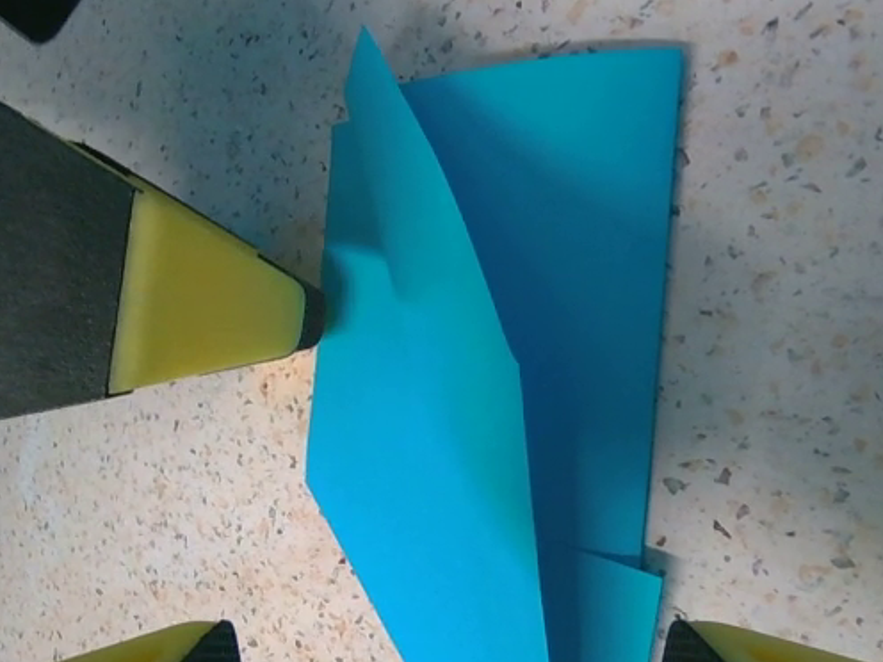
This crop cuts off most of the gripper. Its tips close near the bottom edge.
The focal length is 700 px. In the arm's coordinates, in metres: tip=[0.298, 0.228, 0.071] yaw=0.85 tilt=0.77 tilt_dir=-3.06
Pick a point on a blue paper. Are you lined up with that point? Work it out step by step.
Blue paper: pixel (499, 205)
Going straight down, the gripper lands at: (621, 577)
Error right in the picture ≈ -0.026 m
Error up in the picture ≈ 0.082 m
Picture right, in the arm's axes = (cos(yaw), sin(yaw)) = (cos(0.85), sin(0.85)) = (0.660, 0.751)
Picture up, in the arm's axes = (-sin(yaw), cos(yaw)) = (-0.751, 0.660)
Move = error right × picture right + error up × picture up = -0.026 × (0.660, 0.751) + 0.082 × (-0.751, 0.660) = (-0.079, 0.035) m
Target = tip + move = (0.298, 0.228) + (-0.079, 0.035) = (0.219, 0.263) m
Length of the move = √((-0.079)² + 0.035²) = 0.086 m
Lined up (within 0.02 m)? 0.086 ≥ 0.02, so no
